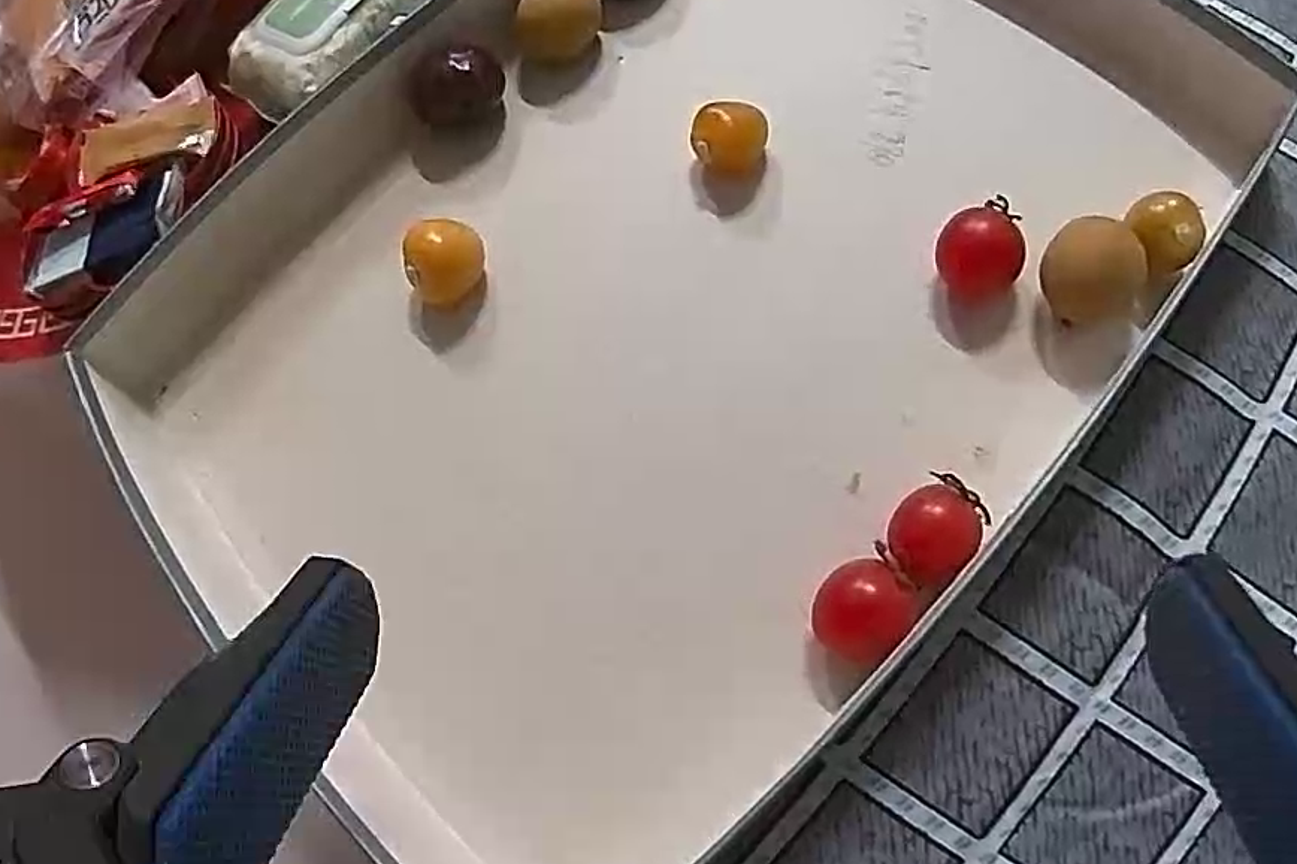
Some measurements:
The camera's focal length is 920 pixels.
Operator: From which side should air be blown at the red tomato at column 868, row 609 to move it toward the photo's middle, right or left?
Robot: right
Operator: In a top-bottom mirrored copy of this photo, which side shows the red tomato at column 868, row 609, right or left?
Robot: right
